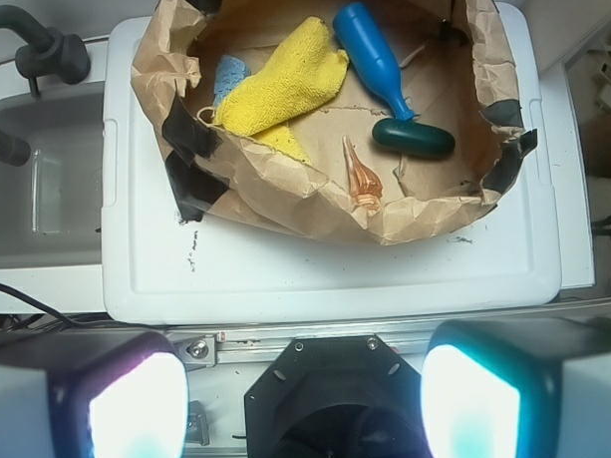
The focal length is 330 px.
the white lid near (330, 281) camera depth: 11.2 inches
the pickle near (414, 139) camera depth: 10.7 inches
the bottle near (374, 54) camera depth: 10.6 inches
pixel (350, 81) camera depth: 11.8 inches
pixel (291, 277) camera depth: 11.2 inches
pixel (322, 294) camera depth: 11.1 inches
